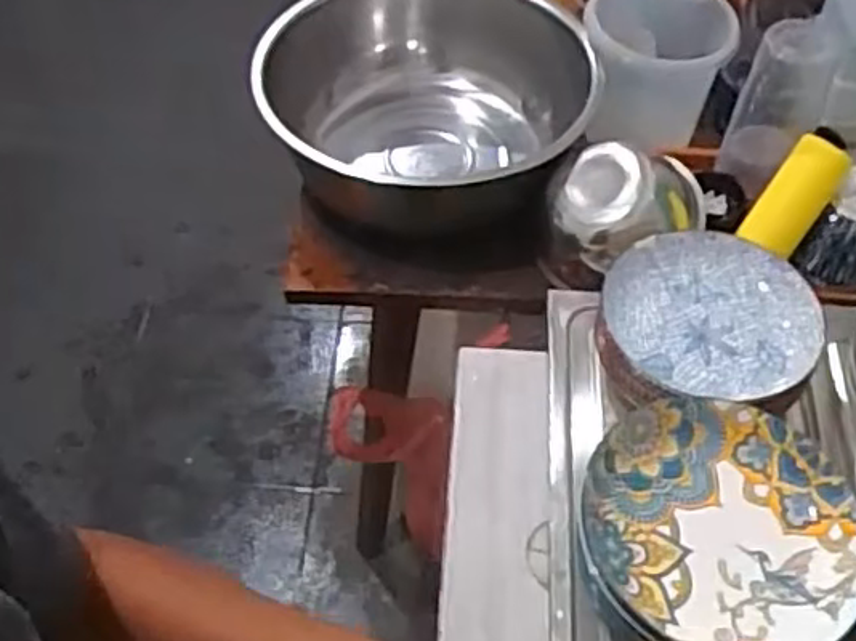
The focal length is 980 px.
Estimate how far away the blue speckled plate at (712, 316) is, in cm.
91.8
